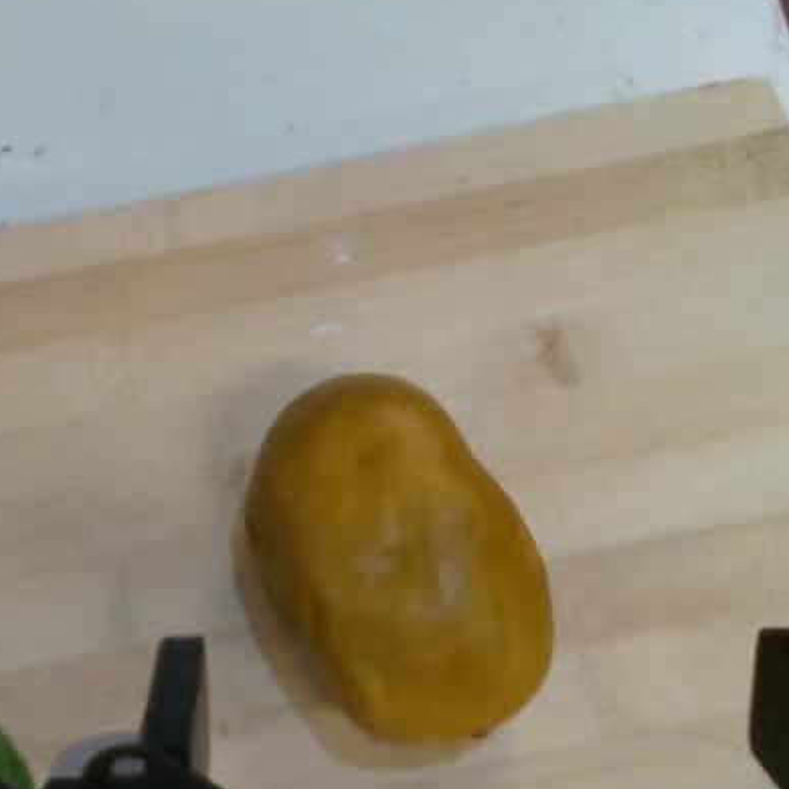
Query: Looking at the picture, what's the actual width of the potato (millimeters)?
Result: 59
Query: The potato length (millimeters)?
Result: 92
